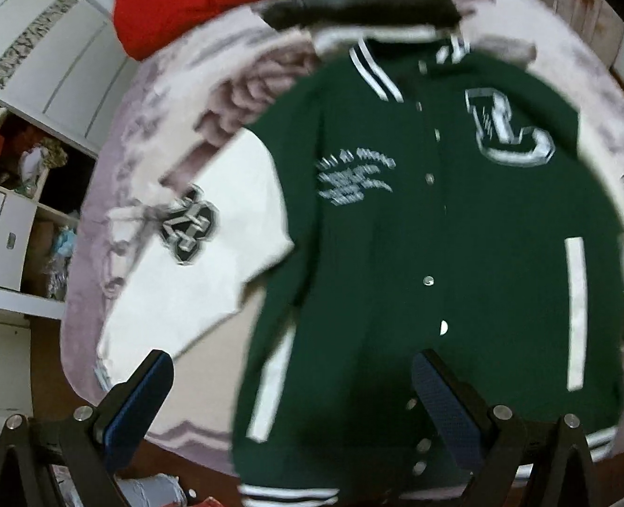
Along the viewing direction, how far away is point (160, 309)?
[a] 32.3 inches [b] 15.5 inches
[b] 15.5 inches
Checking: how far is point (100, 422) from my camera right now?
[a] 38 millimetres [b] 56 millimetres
[b] 56 millimetres
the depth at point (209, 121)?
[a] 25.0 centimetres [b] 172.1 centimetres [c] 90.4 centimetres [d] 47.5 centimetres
[d] 47.5 centimetres
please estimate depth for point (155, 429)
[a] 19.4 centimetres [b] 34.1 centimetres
[b] 34.1 centimetres
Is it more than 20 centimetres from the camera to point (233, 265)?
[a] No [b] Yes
[b] Yes
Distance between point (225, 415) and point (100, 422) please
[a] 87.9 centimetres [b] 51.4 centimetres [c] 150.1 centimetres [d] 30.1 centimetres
[d] 30.1 centimetres
